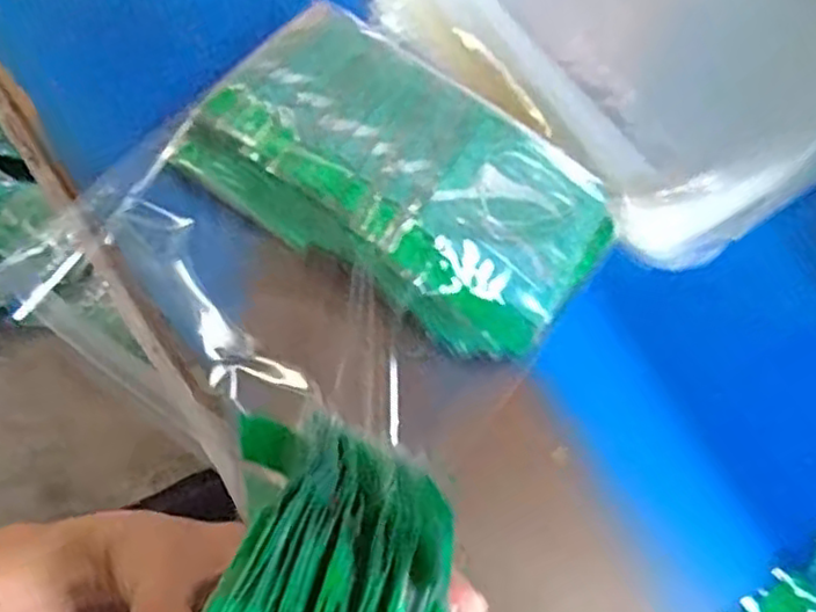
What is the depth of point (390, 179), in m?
0.464
